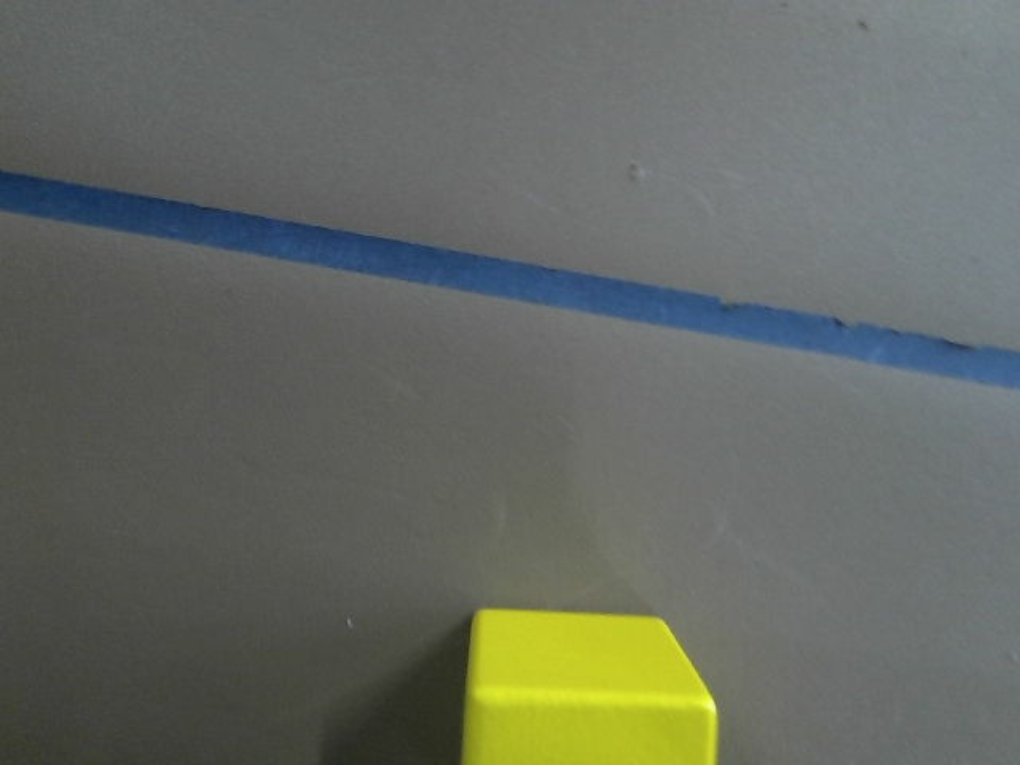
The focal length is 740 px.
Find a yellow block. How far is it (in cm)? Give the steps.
Position in the image: (568, 689)
Opposite edges: (467, 687), (705, 687)
Apparent span = 705 − 467 = 238 px
Physical span ≈ 4.8 cm
Depth = focal length × physical span ÷ apparent span = 740 × 4.8 ÷ 238 = 14.9 cm
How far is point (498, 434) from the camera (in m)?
0.191
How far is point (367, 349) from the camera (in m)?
0.189
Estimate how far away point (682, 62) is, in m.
0.191
